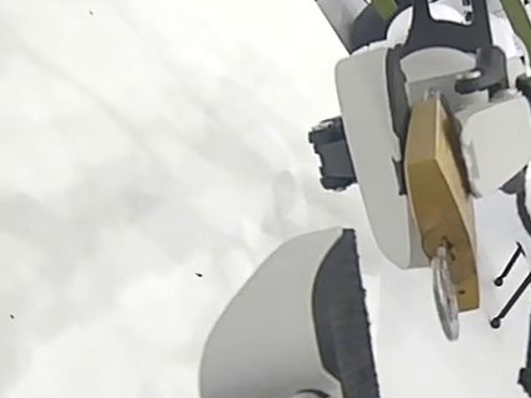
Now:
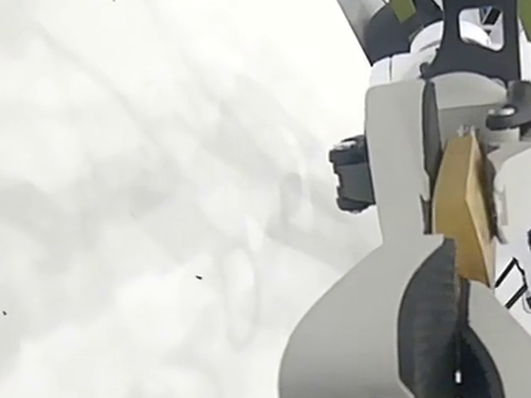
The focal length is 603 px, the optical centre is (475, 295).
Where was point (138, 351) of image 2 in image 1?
[145, 347]
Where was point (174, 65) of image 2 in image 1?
[157, 73]
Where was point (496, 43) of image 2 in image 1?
[468, 19]
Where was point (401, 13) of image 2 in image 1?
[383, 11]
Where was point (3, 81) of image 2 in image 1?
out of view
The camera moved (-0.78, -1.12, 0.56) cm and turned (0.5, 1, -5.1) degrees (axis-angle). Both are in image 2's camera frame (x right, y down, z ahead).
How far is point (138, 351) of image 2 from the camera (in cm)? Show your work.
Same point in image 1: (145, 347)
Lens distortion: too large to triangulate
Depth ~ 24.8 cm
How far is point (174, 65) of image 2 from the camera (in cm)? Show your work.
Same point in image 1: (157, 73)
Lens distortion: too large to triangulate
Depth ~ 32.4 cm
